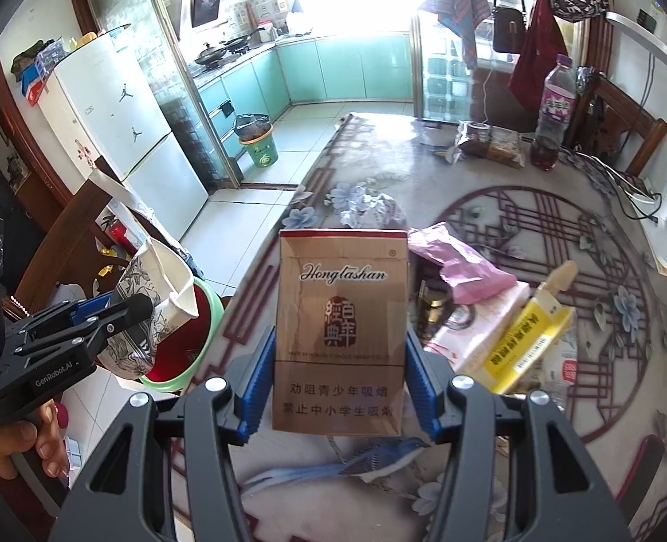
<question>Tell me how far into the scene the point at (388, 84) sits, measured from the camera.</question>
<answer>2.078 m</answer>
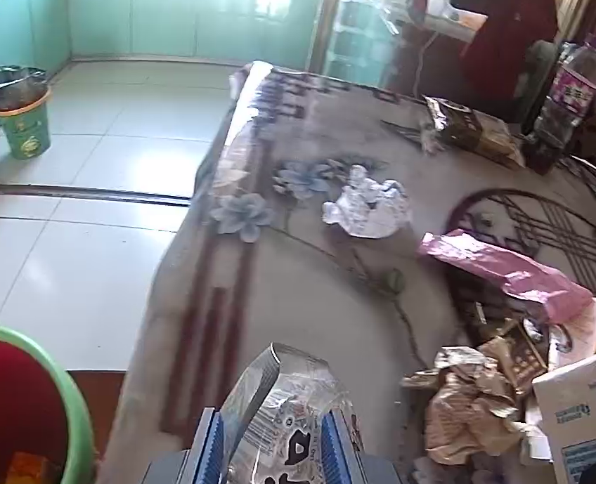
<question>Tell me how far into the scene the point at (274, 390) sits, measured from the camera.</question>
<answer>0.129 m</answer>
